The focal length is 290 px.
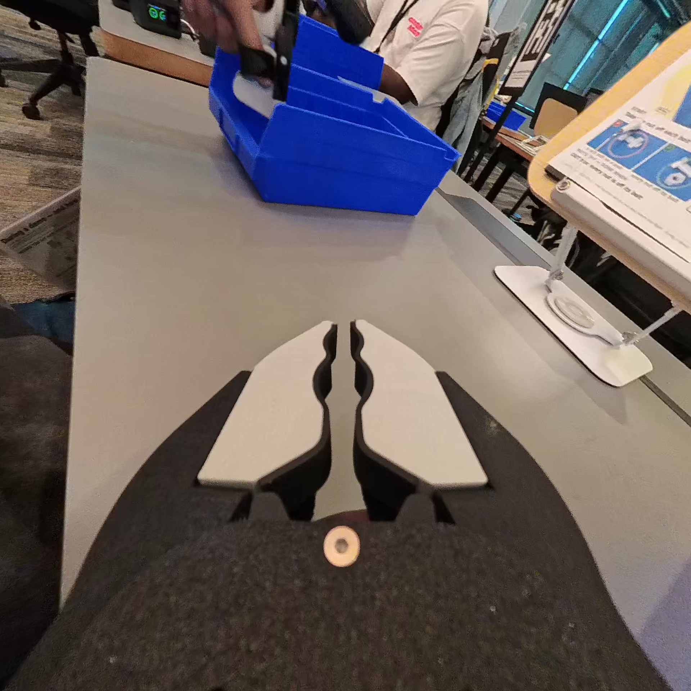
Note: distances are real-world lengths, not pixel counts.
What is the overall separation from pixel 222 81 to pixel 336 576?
21.77 inches

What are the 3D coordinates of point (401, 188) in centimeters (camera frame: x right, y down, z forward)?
(8.2, -22.9, 42.4)

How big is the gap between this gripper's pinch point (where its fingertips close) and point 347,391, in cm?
8.8

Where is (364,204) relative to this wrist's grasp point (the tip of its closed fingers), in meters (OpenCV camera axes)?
(0.028, -0.196, 0.280)

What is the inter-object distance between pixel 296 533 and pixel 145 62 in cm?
77.5

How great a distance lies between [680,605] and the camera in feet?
0.652

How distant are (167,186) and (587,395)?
1.679 ft

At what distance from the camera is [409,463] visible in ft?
0.219

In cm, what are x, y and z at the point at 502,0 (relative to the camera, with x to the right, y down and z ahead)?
(231.6, -510.4, 428.5)

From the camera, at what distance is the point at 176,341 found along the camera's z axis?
0.199 meters

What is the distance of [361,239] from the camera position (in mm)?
377

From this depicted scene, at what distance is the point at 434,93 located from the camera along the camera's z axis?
107.4cm

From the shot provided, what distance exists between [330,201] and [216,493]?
1.318 feet

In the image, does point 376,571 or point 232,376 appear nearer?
point 376,571

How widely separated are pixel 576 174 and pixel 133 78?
2.133ft

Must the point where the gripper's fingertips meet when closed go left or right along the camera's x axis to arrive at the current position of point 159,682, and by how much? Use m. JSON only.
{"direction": "left", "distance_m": 0.023}

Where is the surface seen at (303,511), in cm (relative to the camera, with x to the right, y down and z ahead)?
(-2.3, 9.2, 16.0)

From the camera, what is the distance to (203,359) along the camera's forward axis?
0.645ft

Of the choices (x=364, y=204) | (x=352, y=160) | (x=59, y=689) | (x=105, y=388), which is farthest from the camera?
(x=364, y=204)

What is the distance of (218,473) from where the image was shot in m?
0.064

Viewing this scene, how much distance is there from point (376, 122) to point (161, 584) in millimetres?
658

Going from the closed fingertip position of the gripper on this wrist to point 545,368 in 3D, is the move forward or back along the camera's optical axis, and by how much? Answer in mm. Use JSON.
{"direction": "forward", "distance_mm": 188}

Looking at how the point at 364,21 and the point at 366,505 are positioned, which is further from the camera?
the point at 364,21

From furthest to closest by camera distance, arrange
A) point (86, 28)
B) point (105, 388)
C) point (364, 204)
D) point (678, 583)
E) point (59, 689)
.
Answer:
point (86, 28), point (364, 204), point (678, 583), point (105, 388), point (59, 689)

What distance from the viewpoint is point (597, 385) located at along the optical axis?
0.344m

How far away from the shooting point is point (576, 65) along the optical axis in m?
4.841

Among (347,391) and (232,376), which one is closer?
(232,376)
